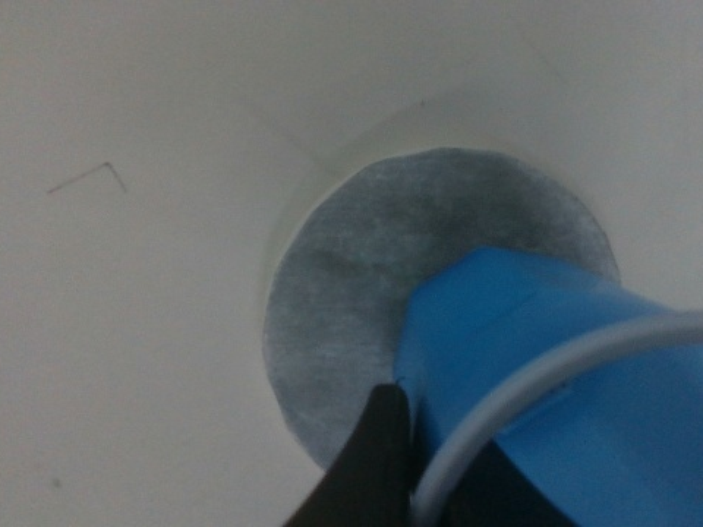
**What distance separates point [57, 360] from the camera? Give it in cm.**
17 cm

**What distance separates point [668, 253] from the camera? Give it in cm.**
18 cm

**What distance separates point [617, 316] from the camera? Give it in cm.**
18 cm

